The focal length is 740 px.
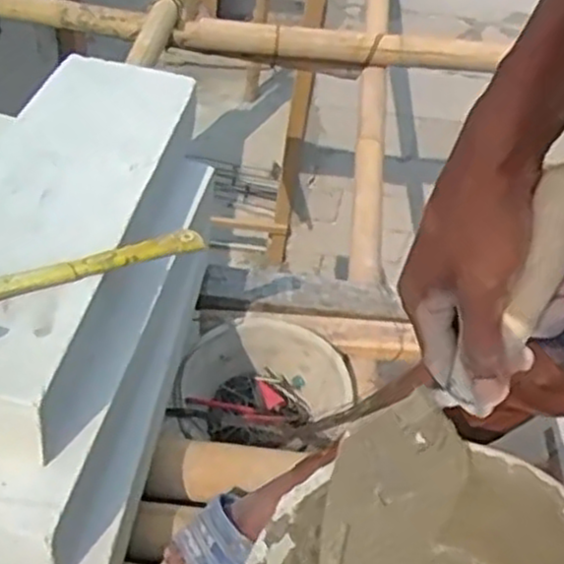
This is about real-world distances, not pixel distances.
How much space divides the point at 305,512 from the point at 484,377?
210 millimetres

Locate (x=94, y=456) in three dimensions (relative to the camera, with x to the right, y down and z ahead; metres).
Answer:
(-0.187, 0.173, 0.748)

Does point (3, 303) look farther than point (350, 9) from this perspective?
No

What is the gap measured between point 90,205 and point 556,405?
20.79 inches

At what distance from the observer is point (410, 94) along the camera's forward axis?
93.14 inches

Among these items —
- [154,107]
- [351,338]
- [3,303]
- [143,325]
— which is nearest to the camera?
[3,303]

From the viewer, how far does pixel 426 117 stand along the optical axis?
2.410 meters

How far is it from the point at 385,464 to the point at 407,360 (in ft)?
2.407

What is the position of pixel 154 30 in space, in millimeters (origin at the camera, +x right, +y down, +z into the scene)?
(-267, -525, 1500)

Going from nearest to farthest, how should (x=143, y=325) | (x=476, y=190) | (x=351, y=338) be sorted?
(x=476, y=190)
(x=143, y=325)
(x=351, y=338)

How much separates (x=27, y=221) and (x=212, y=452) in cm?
37.5

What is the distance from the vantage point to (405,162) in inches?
99.95

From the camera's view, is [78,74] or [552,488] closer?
[552,488]

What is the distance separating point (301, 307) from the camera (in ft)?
3.995

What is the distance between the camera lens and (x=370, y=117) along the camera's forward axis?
153.3 centimetres

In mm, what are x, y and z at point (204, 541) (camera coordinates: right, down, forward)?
(-87, 285, 842)

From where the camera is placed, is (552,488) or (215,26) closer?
(552,488)

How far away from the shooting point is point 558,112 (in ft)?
1.272

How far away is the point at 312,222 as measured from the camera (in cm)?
289.0

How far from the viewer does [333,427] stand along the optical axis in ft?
3.596

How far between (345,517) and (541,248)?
20.2 centimetres

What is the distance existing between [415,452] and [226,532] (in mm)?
411

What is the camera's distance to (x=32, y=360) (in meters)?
0.659
